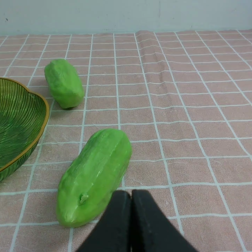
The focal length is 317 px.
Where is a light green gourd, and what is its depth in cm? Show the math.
Pixel: (64, 83)
Endpoints: (48, 88), (79, 78)
Size in the image = sqrt((79 - 48)**2 + (88 - 78)**2) = 33 px
Actual size ~ 4.7 cm
Depth = focal length * actual size / size in the image = 317 * 4.7 / 33 = 45.1 cm
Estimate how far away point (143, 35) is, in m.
0.71
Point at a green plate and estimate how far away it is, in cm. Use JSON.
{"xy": [22, 105], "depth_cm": 43.0}
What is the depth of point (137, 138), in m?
0.40
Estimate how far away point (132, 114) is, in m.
0.45
